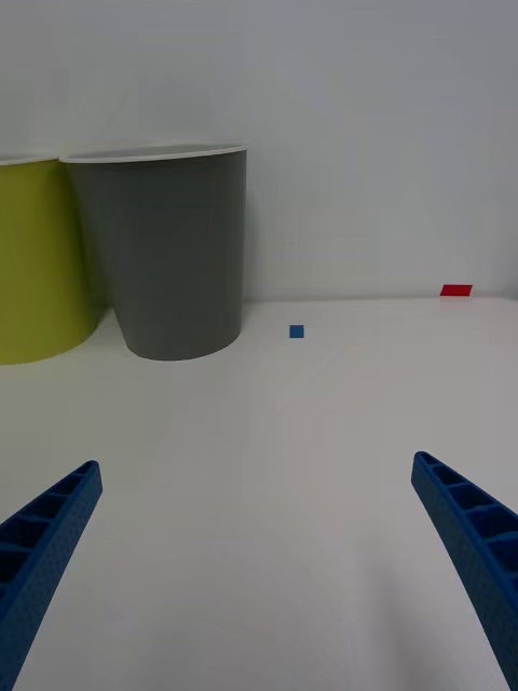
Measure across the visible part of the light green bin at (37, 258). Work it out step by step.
Actual size: about 24.6 cm
Opposite edges: (50, 161), (50, 356)
Size in pixels = 356 - 161 = 195 px
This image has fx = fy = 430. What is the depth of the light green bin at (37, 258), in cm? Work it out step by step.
Depth = focal length * actual size / size in pixels = 430 * 24.6 / 195 = 54.2 cm
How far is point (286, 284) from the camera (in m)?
0.67
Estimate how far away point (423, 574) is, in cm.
25.8
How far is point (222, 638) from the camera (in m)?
0.24
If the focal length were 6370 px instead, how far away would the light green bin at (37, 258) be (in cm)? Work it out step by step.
Depth = focal length * actual size / size in pixels = 6370 * 24.6 / 195 = 803.6 cm
